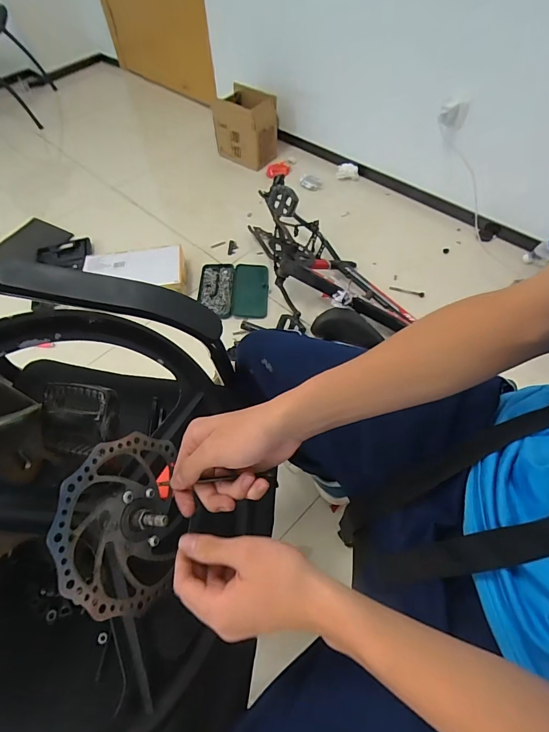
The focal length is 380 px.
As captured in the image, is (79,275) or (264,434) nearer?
(264,434)

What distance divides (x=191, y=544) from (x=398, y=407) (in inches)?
8.64

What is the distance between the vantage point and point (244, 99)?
5.506 feet

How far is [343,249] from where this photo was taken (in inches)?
54.84

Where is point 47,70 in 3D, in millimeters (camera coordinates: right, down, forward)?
(-1289, -1674, 2108)

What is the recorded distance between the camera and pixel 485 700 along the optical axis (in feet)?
0.784

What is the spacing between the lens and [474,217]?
4.904 ft

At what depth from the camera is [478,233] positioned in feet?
4.813

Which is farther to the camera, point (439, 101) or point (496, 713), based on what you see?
point (439, 101)

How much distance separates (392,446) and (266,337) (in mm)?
243

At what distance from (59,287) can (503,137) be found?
1.581 meters

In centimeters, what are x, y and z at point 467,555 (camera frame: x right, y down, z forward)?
(17.6, 17.3, 34.7)

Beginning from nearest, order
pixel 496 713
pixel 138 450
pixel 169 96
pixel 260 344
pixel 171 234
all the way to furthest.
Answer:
pixel 496 713
pixel 138 450
pixel 260 344
pixel 171 234
pixel 169 96

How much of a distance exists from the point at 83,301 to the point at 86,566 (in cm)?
29.0

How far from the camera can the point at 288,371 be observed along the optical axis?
0.552m

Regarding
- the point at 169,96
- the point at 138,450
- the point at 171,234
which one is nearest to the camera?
the point at 138,450

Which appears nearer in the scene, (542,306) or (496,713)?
(496,713)

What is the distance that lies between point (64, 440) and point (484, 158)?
1.660 m

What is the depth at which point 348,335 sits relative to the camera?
1.173m

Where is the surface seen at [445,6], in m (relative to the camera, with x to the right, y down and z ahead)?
(0.377, -0.793, 0.858)

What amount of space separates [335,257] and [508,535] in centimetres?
115.7

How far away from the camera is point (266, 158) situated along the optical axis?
172.6cm

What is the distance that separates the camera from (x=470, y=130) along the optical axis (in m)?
1.345
